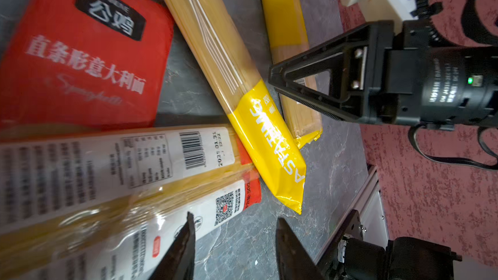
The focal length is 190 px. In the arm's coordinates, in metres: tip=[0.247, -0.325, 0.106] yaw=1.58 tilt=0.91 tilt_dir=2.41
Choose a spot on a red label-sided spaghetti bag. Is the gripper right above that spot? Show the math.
Red label-sided spaghetti bag: pixel (83, 181)
Where the gripper would land: (181, 207)
Offset right in the picture ≈ -0.057 m
Offset up in the picture ≈ 0.024 m
Picture right, in the arm's axes = (cos(yaw), sin(yaw)) = (cos(1.58), sin(1.58)) = (-0.009, 1.000)
Picture up, in the arm's axes = (-sin(yaw), cos(yaw)) = (-1.000, -0.009)
Move = offset right × picture right + offset up × picture up = -0.057 × (-0.009, 1.000) + 0.024 × (-1.000, -0.009) = (-0.023, -0.057) m
Target = tip + move = (0.247, -0.325) + (-0.023, -0.057) = (0.224, -0.382) m
Distance to move = √((-0.023)² + (-0.057)²) = 0.061 m
Lined up (within 0.02 m)? 0.061 ≥ 0.02, so no
